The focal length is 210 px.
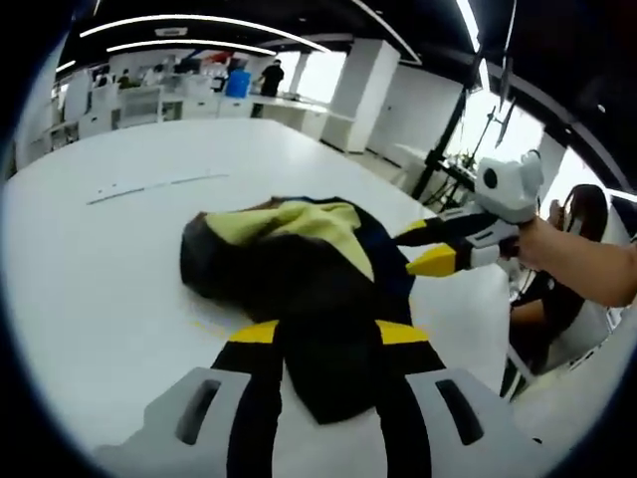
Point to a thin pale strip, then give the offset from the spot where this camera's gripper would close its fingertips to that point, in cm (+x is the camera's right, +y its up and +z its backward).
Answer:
(149, 186), offset (-29.7, 13.1, -13.3)

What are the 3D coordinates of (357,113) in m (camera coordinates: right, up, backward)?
(0.587, 2.294, -3.506)

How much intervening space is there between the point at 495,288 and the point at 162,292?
55.0cm

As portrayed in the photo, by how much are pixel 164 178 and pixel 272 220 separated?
277 mm

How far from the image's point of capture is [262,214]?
189 millimetres

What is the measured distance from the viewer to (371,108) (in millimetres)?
3644

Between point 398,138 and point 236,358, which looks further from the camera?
point 398,138

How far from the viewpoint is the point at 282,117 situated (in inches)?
106.83

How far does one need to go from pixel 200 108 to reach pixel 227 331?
2.28m

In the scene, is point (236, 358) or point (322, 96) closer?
point (236, 358)

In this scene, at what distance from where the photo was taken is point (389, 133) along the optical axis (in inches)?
168.84

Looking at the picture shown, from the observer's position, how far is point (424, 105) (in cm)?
355.9

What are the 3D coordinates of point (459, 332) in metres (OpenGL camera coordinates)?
(0.178, -0.131, -0.220)

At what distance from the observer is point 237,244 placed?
0.17m

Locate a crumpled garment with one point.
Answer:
(299, 264)

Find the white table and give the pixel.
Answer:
(100, 260)

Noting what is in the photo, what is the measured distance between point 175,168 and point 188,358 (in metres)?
0.36

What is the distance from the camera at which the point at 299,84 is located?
4691 mm

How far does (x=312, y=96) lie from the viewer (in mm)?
4618

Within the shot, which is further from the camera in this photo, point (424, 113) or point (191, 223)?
point (424, 113)

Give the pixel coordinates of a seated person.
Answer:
(557,290)
